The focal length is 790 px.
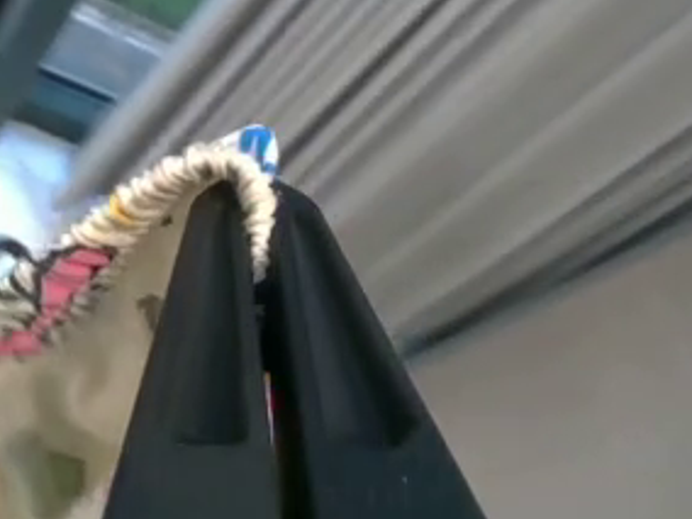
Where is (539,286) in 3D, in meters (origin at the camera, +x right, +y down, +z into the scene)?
(0.359, 0.049, 1.619)

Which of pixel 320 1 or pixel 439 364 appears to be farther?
pixel 439 364

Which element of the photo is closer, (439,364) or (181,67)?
(181,67)

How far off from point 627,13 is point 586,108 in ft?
0.55

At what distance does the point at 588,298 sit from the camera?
147.5cm

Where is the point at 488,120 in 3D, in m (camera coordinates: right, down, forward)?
(0.221, -0.225, 1.326)

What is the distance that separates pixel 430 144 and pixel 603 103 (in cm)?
27.7

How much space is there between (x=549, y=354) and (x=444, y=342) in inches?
8.06

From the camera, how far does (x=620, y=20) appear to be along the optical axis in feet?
3.99

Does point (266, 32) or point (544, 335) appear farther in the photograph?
point (544, 335)

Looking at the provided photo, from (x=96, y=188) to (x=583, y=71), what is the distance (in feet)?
2.60

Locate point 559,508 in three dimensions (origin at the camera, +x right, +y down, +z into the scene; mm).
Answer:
(333, 400, 1381)

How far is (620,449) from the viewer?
1358 millimetres

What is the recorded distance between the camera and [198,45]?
1.10 meters

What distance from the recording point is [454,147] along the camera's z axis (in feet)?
4.43

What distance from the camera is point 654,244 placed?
1.45 metres

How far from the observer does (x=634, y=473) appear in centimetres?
133.5

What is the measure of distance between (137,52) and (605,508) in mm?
1040

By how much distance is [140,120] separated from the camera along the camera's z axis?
1.19 meters

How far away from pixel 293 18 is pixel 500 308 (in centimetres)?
80.1

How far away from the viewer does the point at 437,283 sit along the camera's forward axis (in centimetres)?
160.4
